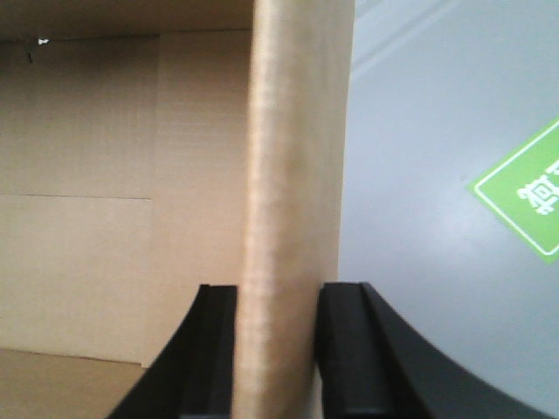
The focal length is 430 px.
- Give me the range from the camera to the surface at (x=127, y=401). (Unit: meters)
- Around 0.072 meters.
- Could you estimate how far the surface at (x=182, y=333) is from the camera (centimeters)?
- Around 9.0 centimeters.
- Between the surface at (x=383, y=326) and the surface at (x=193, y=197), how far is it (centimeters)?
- Around 26.2 centimeters.
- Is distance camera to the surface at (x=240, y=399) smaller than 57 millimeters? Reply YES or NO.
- NO.
